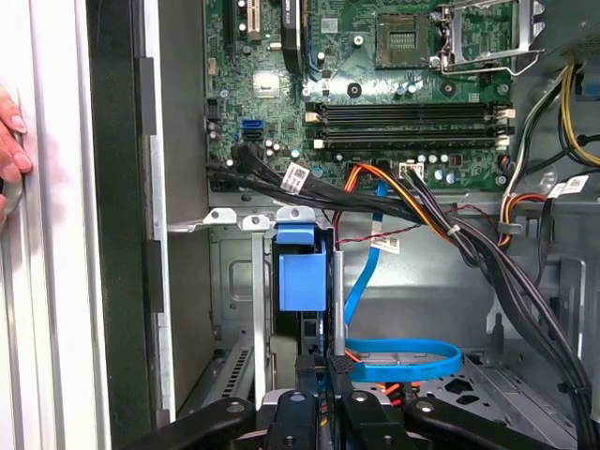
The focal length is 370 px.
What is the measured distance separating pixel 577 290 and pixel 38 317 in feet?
1.428

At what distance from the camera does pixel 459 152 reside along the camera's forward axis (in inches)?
11.86

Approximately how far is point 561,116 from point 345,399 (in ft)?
0.930

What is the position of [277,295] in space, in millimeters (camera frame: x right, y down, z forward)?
(-9, 31, 176)

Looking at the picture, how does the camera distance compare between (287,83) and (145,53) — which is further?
(287,83)

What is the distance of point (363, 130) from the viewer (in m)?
0.296

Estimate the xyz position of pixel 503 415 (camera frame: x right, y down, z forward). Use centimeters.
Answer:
(13.7, 12.4, 24.3)

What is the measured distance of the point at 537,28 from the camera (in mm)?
267

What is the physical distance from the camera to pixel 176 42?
236 mm

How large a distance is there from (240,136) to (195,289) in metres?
0.128

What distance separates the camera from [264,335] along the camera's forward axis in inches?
7.00

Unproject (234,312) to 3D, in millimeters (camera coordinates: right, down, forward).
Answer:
(-56, 75, 332)

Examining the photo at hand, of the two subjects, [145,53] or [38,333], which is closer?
[145,53]

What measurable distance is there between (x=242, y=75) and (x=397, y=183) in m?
0.155

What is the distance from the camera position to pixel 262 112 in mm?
305

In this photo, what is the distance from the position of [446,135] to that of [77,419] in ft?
1.378

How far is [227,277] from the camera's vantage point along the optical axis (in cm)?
33.1

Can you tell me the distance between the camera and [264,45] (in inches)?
11.87

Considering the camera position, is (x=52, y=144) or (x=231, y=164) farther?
(x=52, y=144)

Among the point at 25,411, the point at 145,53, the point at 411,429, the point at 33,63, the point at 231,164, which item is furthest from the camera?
the point at 25,411

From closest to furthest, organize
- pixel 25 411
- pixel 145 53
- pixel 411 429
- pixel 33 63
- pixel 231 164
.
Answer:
pixel 411 429 → pixel 145 53 → pixel 231 164 → pixel 33 63 → pixel 25 411

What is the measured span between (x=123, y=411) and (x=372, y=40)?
30.3cm

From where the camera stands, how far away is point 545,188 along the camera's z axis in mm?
306
